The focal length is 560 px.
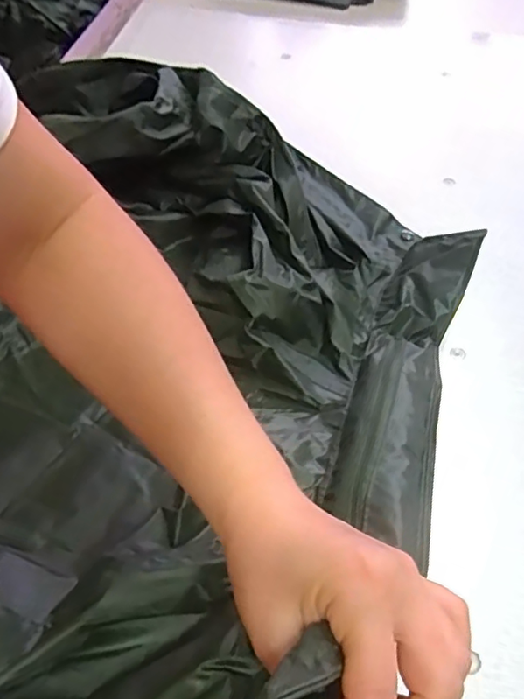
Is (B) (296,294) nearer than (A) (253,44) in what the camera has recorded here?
Yes

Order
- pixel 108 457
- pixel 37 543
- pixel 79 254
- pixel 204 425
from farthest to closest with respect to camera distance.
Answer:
pixel 108 457
pixel 37 543
pixel 79 254
pixel 204 425

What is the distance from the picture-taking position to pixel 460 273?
46.5cm

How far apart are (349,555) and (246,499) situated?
54 mm

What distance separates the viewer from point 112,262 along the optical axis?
11.65 inches

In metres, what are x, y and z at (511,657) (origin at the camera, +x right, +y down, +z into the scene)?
(0.156, 0.193, 0.323)

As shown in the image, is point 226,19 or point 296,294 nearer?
point 296,294

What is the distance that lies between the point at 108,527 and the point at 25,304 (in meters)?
0.163

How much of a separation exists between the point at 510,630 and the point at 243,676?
0.179 m

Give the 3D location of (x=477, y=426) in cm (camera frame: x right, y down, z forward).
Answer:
(17.4, 6.3, 43.0)

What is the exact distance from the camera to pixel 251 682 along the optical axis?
270mm

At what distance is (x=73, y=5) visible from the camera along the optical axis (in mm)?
1496

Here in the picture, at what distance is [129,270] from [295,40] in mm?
745

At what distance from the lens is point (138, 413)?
285 mm

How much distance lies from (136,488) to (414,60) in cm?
81.9

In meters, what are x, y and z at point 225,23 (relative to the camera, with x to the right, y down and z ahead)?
(-0.049, -0.503, 0.920)

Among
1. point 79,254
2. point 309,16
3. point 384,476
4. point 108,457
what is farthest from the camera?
point 309,16

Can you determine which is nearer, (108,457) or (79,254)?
(79,254)

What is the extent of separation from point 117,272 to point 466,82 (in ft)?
2.597

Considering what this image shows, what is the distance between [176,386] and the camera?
10.84 inches

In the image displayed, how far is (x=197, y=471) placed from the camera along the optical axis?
10.26 inches

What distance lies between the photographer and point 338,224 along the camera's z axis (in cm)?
55.6

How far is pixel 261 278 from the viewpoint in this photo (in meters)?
0.438
